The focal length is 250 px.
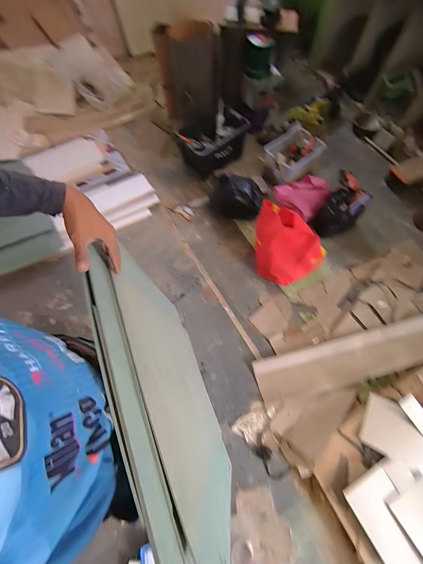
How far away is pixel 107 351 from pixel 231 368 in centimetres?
98.8

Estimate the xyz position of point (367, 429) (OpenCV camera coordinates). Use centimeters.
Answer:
(70.1, 66.0, 112.5)

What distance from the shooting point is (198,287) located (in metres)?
1.465

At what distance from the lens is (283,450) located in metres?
1.118

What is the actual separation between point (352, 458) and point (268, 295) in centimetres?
81.9

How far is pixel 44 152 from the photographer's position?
5.960 feet

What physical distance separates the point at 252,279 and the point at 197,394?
774 mm

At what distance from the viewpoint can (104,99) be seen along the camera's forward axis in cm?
200.6

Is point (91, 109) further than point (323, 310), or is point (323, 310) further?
point (91, 109)

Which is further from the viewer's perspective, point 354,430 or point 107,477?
point 354,430

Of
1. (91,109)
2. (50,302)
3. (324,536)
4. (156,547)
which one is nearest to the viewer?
(156,547)

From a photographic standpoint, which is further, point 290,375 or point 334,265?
point 334,265

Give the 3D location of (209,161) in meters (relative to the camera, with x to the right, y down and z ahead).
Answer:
(-0.011, -0.834, 1.743)

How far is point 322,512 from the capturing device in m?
1.049

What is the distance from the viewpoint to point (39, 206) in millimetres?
403

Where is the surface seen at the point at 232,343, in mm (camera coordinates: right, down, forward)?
(109, 322, 1321)

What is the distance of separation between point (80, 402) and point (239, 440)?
1.038 metres

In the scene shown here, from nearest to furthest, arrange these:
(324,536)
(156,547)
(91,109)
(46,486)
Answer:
(46,486)
(156,547)
(324,536)
(91,109)

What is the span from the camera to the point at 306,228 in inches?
47.35

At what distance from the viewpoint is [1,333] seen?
0.312 metres

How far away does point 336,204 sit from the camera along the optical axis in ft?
4.862

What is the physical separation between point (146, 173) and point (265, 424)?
1645mm

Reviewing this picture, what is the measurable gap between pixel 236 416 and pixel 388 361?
80.0cm
